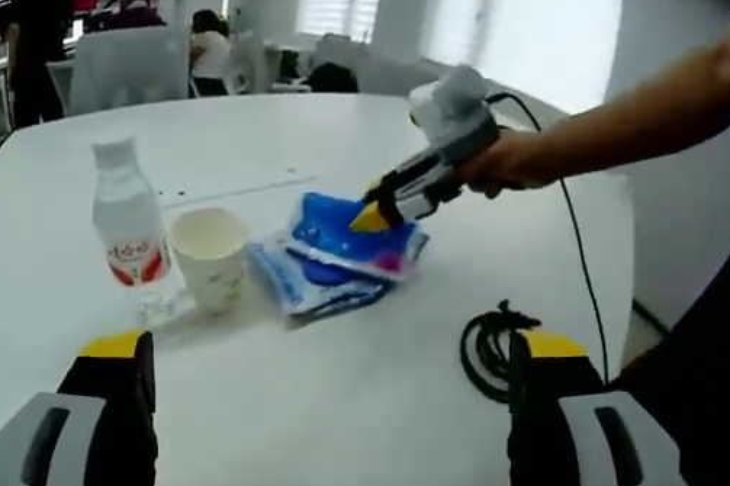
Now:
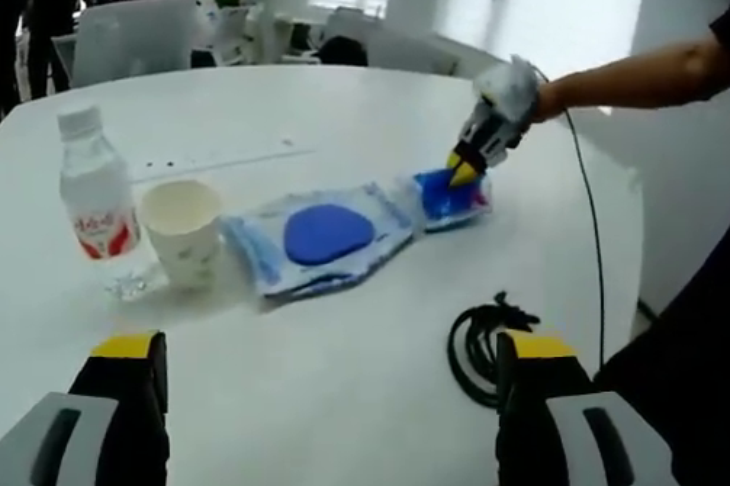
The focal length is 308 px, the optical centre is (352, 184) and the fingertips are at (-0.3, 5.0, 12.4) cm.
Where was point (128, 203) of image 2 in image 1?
[160, 230]
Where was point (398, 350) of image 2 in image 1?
[416, 358]
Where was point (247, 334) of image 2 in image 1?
[272, 351]
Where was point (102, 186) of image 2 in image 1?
[134, 213]
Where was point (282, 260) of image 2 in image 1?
[302, 281]
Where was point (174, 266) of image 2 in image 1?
[203, 290]
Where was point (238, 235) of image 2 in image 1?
[260, 259]
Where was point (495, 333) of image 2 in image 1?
[506, 334]
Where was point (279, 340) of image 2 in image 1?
[303, 355]
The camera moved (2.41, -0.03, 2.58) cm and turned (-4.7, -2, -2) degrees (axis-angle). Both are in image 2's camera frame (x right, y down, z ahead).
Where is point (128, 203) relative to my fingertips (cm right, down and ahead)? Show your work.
In image 1: (160, 230)
Lens distortion: too large to triangulate
Estimated depth ≈ 18.4 cm
Right of the camera ≈ -16.6 cm
Down from the camera ≈ 1.4 cm
Offset = (right, down, depth) − fingertips = (-16.6, 1.4, 18.4) − (-0.3, 5.0, 12.4) = (-16.3, -3.6, 6.0) cm
Between the fingers? no
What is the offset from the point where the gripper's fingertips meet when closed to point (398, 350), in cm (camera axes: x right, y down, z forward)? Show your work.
In image 1: (416, 358)
Lens distortion: too large to triangulate
Estimated depth ≈ 23.4 cm
Right of the camera ≈ 4.0 cm
Down from the camera ≈ 14.2 cm
Offset = (right, down, depth) − fingertips = (4.0, 14.2, 23.4) − (-0.3, 5.0, 12.4) = (4.3, 9.2, 11.0) cm
Between the fingers? no
